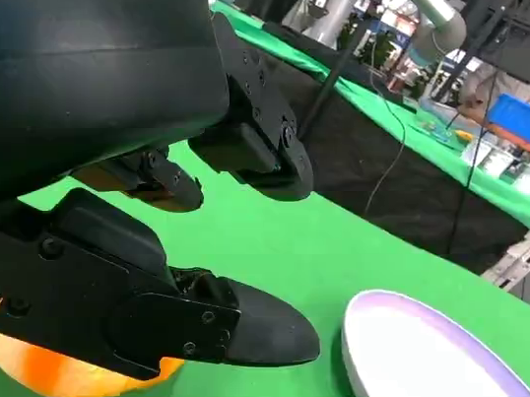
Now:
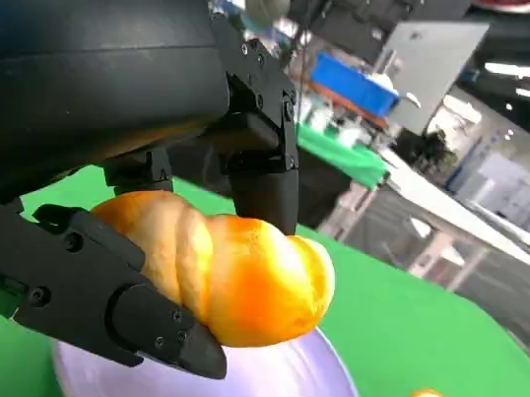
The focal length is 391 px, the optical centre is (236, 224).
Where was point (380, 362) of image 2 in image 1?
out of view
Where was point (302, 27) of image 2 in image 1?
[471, 53]
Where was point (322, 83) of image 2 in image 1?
[500, 124]
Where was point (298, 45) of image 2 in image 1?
[463, 71]
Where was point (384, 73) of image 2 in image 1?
out of view
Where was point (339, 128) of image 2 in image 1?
[519, 174]
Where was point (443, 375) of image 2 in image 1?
out of view
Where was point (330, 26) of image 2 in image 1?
[507, 53]
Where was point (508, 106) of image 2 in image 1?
out of view
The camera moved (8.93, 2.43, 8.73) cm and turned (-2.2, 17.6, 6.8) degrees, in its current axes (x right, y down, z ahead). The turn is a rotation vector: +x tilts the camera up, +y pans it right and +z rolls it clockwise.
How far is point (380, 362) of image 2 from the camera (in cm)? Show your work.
Same point in image 1: out of view, so can't triangulate
Depth by eye ≈ 34.1 cm
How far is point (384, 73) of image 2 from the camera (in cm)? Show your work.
Same point in image 1: out of view, so can't triangulate
Depth by eye ≈ 147.5 cm
